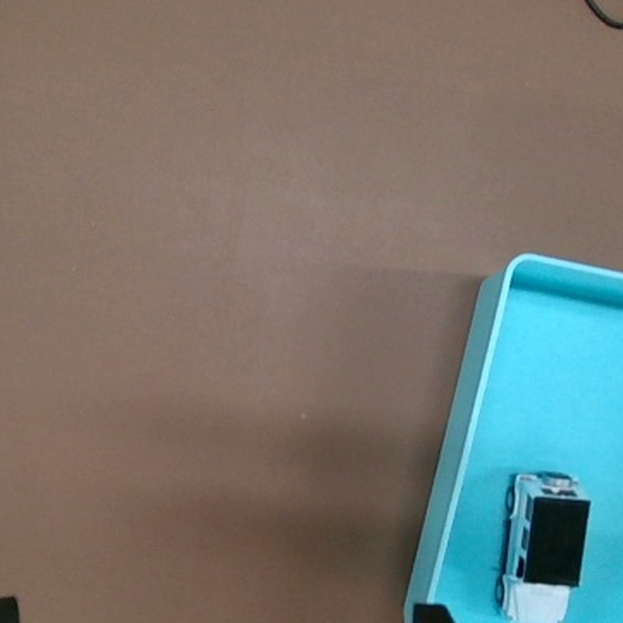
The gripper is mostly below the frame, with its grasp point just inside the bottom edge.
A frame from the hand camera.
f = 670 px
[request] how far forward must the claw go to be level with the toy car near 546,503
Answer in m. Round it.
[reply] 0.33 m.
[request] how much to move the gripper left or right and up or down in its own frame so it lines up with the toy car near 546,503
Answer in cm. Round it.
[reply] 23 cm to the right, 8 cm down.
